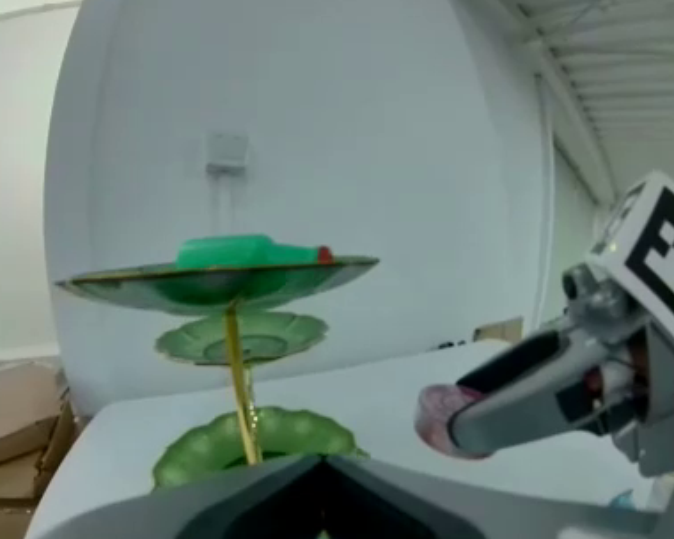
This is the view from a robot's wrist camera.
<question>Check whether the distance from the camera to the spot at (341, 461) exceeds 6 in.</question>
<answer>Nope</answer>
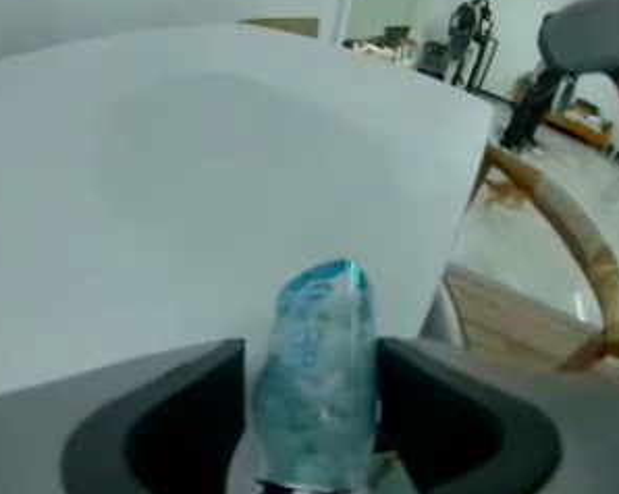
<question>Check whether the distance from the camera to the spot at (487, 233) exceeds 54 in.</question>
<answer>Yep</answer>
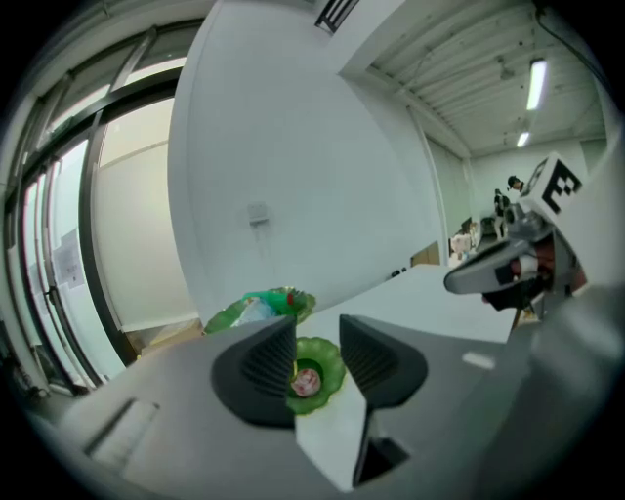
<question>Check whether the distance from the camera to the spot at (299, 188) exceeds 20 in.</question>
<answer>Yep</answer>
